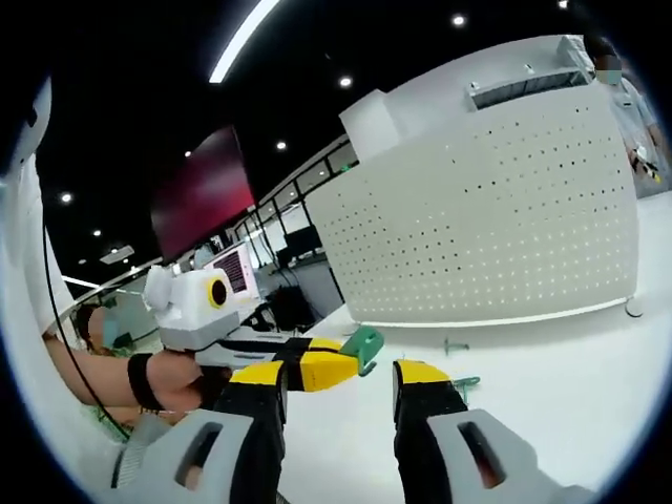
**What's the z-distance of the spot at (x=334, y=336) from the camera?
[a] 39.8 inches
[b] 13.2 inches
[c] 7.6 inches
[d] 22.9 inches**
[d] 22.9 inches

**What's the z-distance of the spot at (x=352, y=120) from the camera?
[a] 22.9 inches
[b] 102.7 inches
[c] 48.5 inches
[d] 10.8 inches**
[b] 102.7 inches

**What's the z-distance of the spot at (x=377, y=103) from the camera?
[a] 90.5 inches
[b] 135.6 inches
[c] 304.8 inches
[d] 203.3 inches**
[a] 90.5 inches

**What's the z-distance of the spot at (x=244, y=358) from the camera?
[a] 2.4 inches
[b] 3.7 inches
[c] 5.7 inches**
[c] 5.7 inches

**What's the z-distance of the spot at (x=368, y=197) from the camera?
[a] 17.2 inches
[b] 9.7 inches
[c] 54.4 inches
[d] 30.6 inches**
[a] 17.2 inches

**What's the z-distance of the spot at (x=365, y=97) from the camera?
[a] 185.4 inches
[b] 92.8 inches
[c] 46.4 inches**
[b] 92.8 inches

